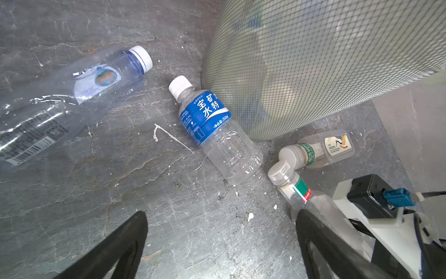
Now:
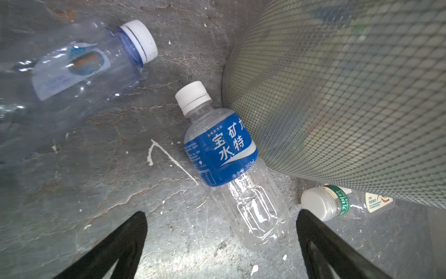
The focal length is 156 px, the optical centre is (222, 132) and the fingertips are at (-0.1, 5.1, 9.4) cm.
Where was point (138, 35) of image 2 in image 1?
[139, 53]
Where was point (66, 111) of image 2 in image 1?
[95, 108]
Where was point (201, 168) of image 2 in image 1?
[193, 127]
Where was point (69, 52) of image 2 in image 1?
[94, 72]
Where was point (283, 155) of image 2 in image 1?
[250, 117]
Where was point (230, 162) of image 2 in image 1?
[211, 117]
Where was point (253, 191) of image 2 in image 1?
[230, 135]
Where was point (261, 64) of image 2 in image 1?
[219, 55]
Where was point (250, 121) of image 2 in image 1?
[222, 98]
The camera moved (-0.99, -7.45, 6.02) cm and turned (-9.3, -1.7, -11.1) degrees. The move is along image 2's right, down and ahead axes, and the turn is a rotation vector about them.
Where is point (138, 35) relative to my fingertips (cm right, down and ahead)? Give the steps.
Match in image 1: (139, 53)
Lens distortion: small, but non-square pixels can throw off triangulation
Depth by eye ≈ 13.3 cm
Right of the camera ≈ -7.2 cm
Down from the camera ≈ -7.7 cm
Offset = (right, down, depth) - fingertips = (-7.2, -7.7, 13.3) - (-0.1, 5.1, 9.4) = (-7.1, -12.8, 3.9) cm
Would closing now pinch that exact spot? no
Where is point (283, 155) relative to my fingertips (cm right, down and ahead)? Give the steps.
Match in image 1: (250, 117)
Lens distortion: small
Corrected for the turn = (250, 117) rotated by (9.3, 1.7, 11.1) degrees = (261, 97)
Shift in y = 97 - 155 = -58 px
Pixels from centre = 97 - 132 = -35 px
Depth = (focal length · move down - pixels from centre · move ahead) / shift = (156 · (-7.45) - (-35) · 6.02) / (-58) = (-1162.2 - (-210.7)) / (-58) = -951.5 / (-58) = 16.4 cm
Right of the camera ≈ 6.3 cm
Down from the camera ≈ 2.2 cm
Offset = (right, down, depth) - fingertips = (6.3, 2.2, 16.4) - (-0.1, 5.1, 9.4) = (6.4, -2.9, 7.0) cm
Would closing now pinch that exact spot? no
